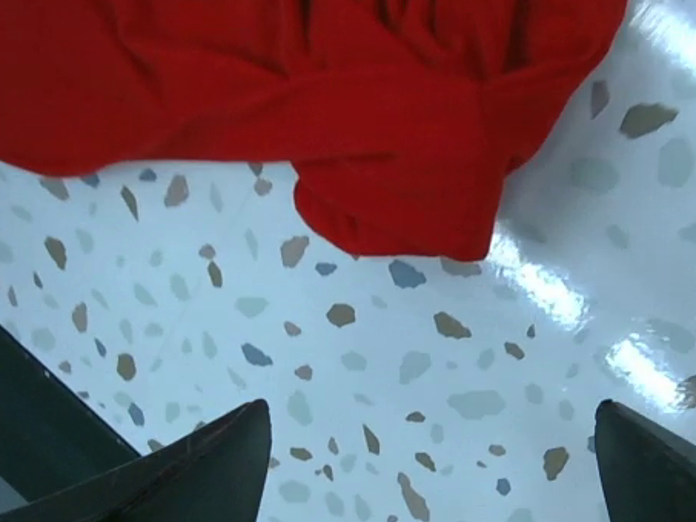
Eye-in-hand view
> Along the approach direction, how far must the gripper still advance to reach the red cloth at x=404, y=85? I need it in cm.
roughly 11 cm
